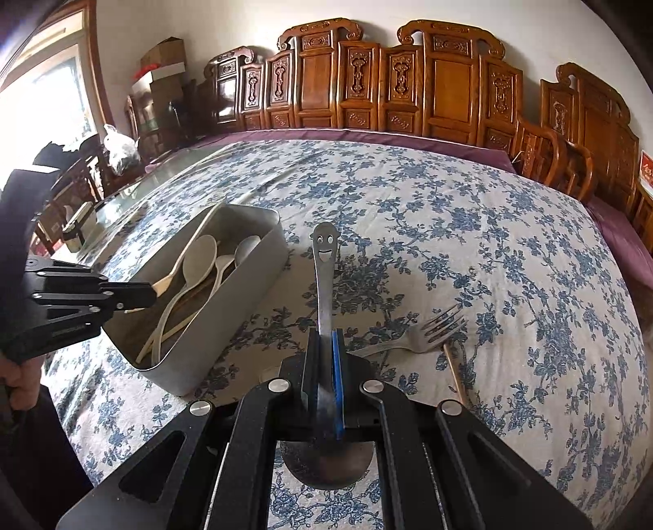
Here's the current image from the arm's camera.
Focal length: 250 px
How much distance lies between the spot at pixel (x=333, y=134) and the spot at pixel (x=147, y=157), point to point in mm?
1301 mm

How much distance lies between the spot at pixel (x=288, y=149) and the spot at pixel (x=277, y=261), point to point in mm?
458 mm

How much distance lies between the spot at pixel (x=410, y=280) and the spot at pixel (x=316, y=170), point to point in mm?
320 mm

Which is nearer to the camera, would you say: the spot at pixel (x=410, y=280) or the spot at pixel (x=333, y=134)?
the spot at pixel (x=410, y=280)

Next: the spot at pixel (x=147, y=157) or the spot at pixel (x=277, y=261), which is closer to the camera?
the spot at pixel (x=277, y=261)

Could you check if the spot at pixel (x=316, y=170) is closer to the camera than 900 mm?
yep

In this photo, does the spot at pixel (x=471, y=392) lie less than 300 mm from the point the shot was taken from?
yep

